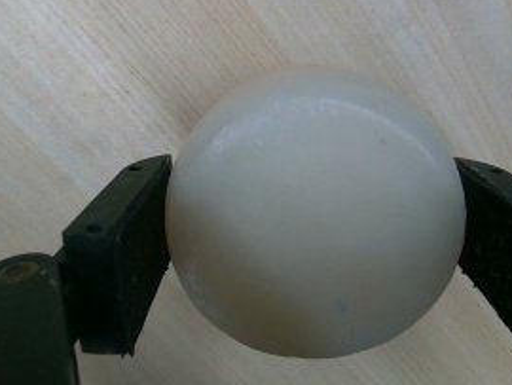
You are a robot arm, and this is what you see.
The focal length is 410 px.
Please check if the white soap's width goes beyond 2 cm. Return a boolean.

true

Estimate depth: the white soap. (Unit: centimetres)

approx. 7.4 cm

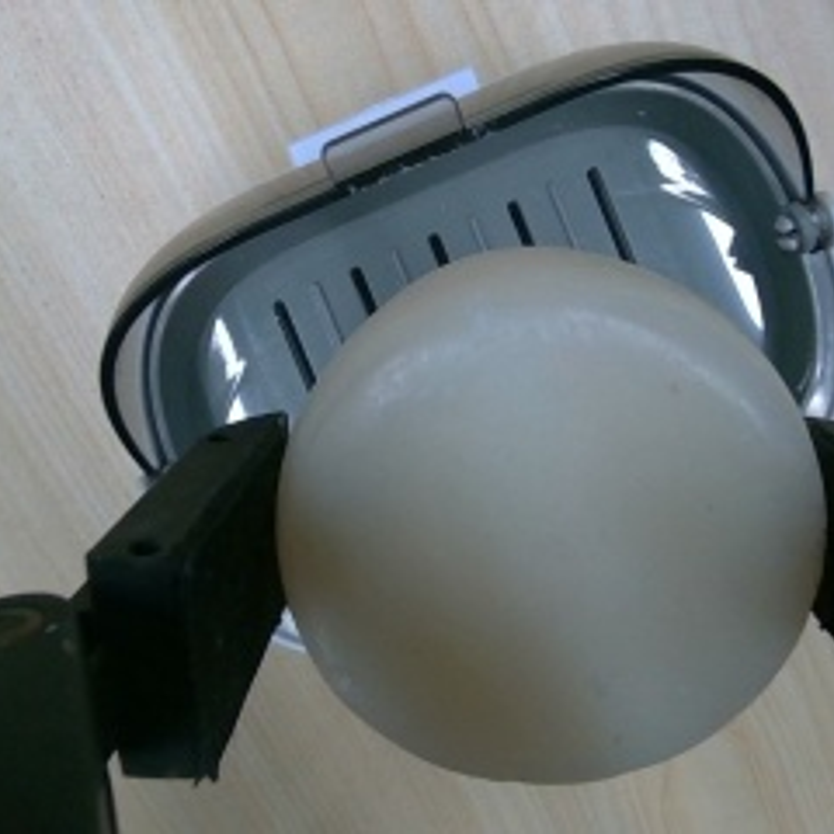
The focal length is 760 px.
Estimate depth: the white soap. (Unit: centimetres)

approx. 7.4 cm

